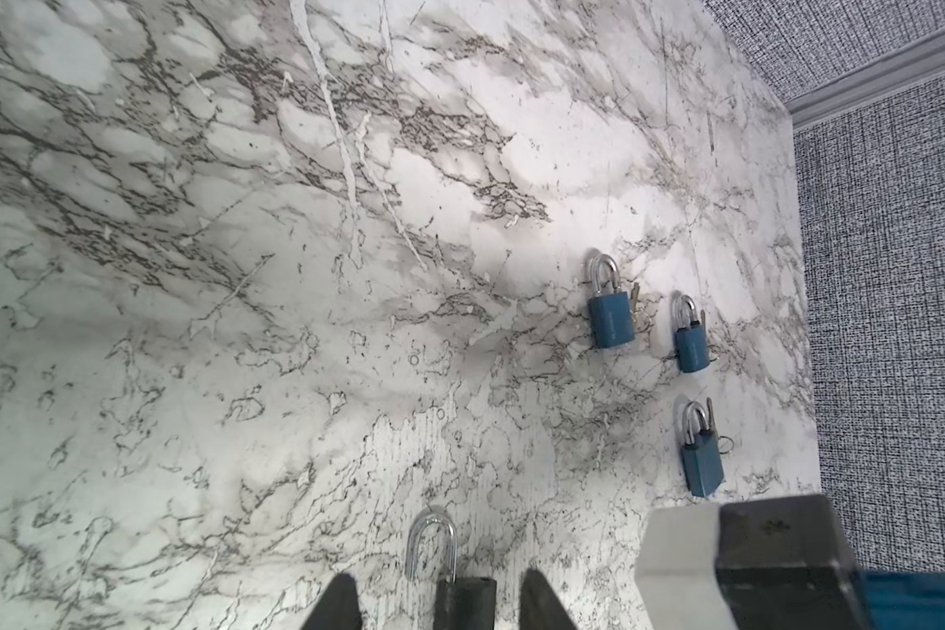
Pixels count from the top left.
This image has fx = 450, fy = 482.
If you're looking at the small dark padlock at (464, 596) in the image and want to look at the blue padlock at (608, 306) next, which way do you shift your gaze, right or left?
right
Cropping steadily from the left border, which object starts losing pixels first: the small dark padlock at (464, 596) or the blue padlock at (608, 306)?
the small dark padlock
